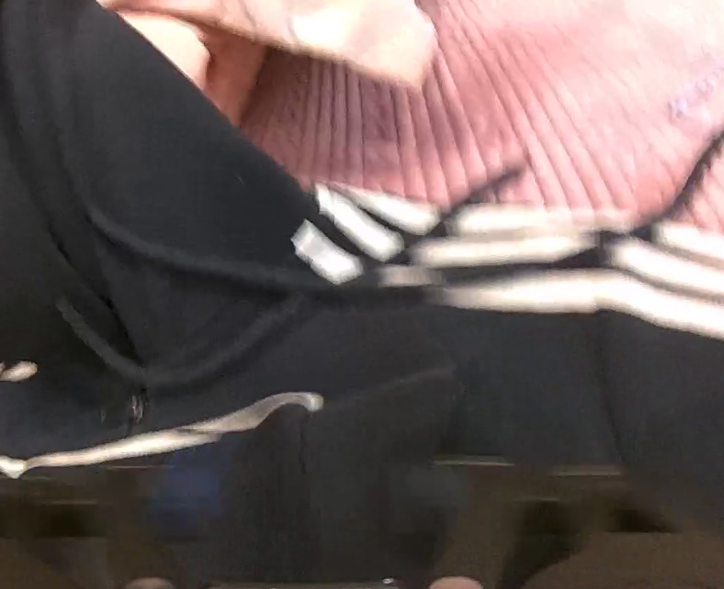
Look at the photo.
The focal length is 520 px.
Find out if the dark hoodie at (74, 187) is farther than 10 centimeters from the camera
yes
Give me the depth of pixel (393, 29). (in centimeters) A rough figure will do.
29
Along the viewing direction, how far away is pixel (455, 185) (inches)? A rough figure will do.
9
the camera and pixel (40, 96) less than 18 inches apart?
yes
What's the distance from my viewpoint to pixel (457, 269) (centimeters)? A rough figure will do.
20
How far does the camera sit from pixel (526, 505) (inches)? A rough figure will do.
3
